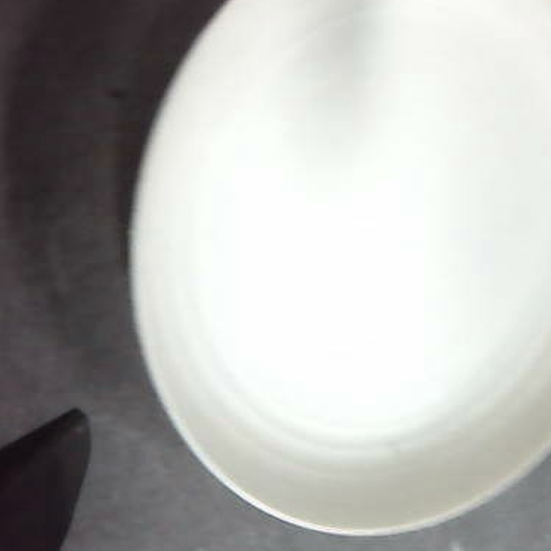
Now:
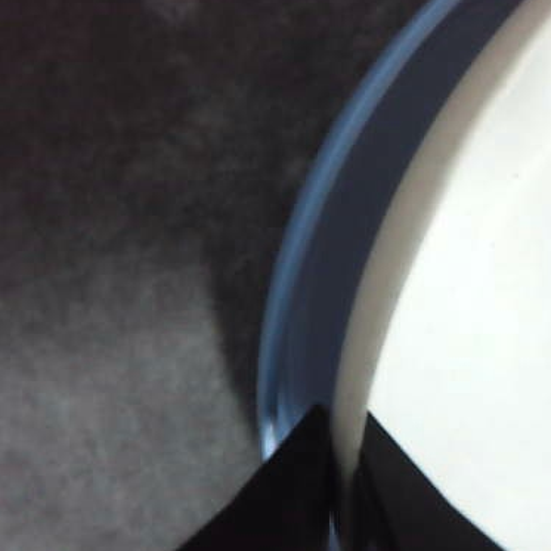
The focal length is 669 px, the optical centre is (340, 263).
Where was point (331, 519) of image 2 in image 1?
on the gripper
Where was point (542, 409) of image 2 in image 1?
out of view
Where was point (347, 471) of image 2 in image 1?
on the gripper
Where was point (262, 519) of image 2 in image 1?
on the gripper
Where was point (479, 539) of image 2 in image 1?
on the gripper
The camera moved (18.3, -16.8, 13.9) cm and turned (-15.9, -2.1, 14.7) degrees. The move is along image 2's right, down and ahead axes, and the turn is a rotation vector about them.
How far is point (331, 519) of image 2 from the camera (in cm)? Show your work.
Match in image 1: it moves with the camera, so can't triangulate
Estimated depth ≈ 11.0 cm
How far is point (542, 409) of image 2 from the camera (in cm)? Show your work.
Match in image 1: out of view, so can't triangulate
Estimated depth ≈ 17.0 cm
